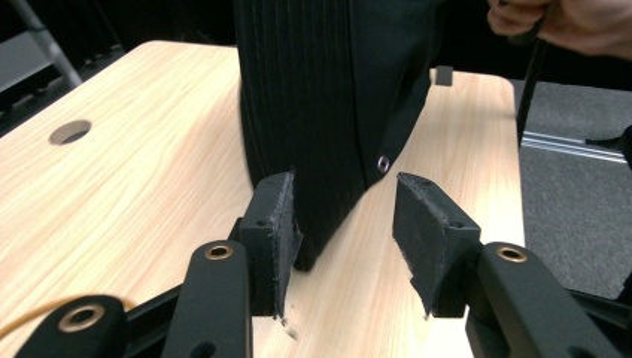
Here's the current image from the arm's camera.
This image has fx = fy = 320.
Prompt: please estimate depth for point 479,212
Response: 286 mm

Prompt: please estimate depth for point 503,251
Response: 69 mm

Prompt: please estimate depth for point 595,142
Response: 1304 mm

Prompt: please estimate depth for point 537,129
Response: 1390 mm

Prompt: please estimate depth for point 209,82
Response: 464 mm

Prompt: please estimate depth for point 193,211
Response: 306 mm

